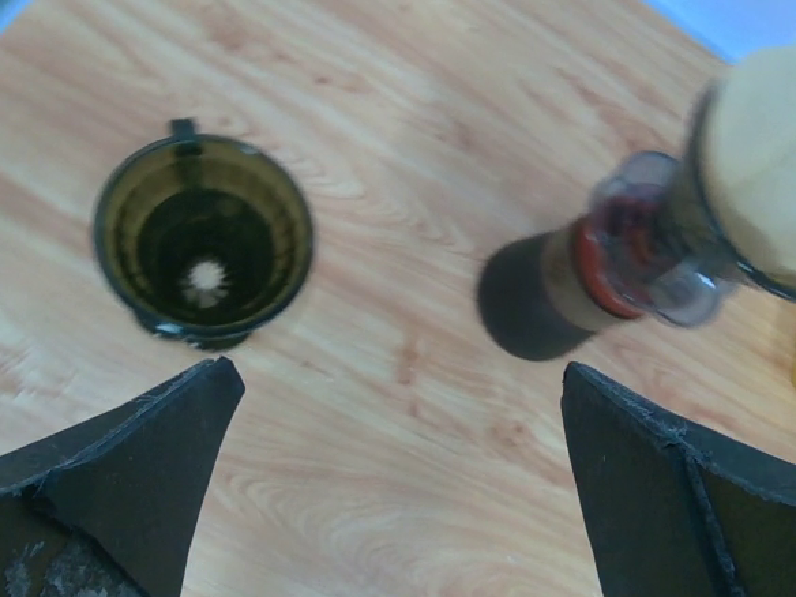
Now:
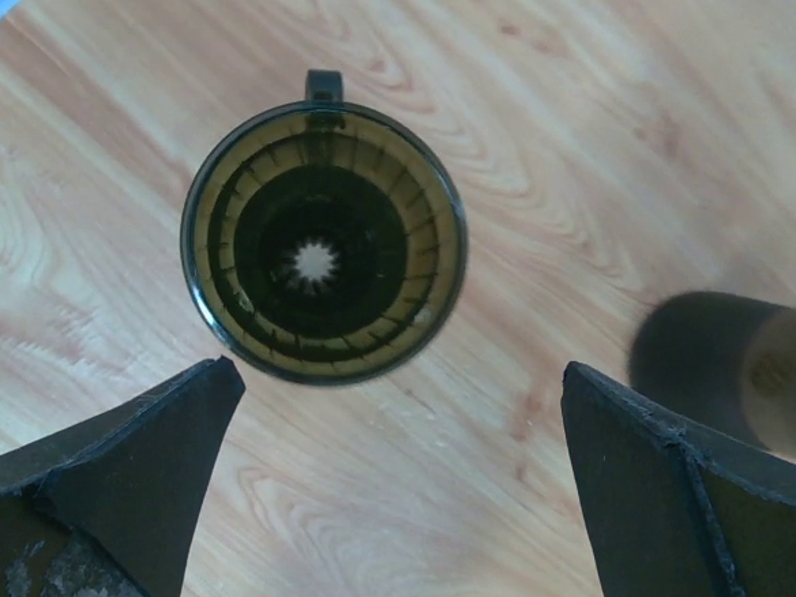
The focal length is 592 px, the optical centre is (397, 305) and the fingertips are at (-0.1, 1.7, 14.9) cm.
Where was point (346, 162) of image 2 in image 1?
[213, 182]
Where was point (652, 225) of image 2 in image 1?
[469, 202]
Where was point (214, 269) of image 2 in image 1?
[136, 290]
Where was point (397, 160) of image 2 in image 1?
[249, 170]
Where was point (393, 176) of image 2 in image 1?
[249, 184]
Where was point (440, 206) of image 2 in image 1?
[289, 197]
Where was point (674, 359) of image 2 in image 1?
[504, 290]
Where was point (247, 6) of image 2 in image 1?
[112, 94]
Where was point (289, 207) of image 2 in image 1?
[176, 230]
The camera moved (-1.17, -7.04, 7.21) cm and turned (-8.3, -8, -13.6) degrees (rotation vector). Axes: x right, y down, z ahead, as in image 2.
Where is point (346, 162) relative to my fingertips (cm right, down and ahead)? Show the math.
Match in image 1: (213, 182)
Lens distortion: small
Corrected for the turn = (213, 182) rotated by (8.3, 8, 13.6) degrees = (338, 63)
Shift in y = 63 - 162 = -99 px
Pixels from centre = 63 - 305 = -242 px
Depth = (focal length × move down - pixels from centre × move ahead) / shift = (592 × (-7.04) - (-242) × 7.21) / (-99) = (-4167.68 - (-1744.82)) / (-99) = -2422.86 / (-99) = 24.5 cm
Right of the camera = (x - centre x) × depth / focal length = (346 - 397) × 24.5 / 592 = -2.1 cm
Down from the camera = (y - centre y) × depth / focal length = (162 - 305) × 24.5 / 592 = -5.9 cm
From the fingertips = (right, down, depth) - fingertips = (-2.1, -5.9, 24.5) - (-0.1, 1.7, 14.9) = (-2.0, -7.6, 9.6) cm
Is that point where the fingertips would close? no
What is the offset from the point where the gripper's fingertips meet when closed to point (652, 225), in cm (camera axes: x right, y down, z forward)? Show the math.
Match in image 1: (469, 202)
Lens distortion: small
Corrected for the turn = (469, 202) rotated by (8.3, 8, 13.6) degrees = (593, 138)
Shift in y = 138 - 225 = -87 px
Pixels from centre = 138 - 305 = -167 px
Depth = (focal length × move down - pixels from centre × move ahead) / shift = (592 × (-7.04) - (-167) × 7.21) / (-87) = (-4167.68 - (-1204.07)) / (-87) = -2963.61 / (-87) = 34.1 cm
Right of the camera = (x - centre x) × depth / focal length = (652 - 397) × 34.1 / 592 = 14.7 cm
Down from the camera = (y - centre y) × depth / focal length = (225 - 305) × 34.1 / 592 = -4.6 cm
From the fingertips = (right, down, depth) - fingertips = (14.7, -4.6, 34.1) - (-0.1, 1.7, 14.9) = (14.8, -6.3, 19.2) cm
Is that point where the fingertips would close? no
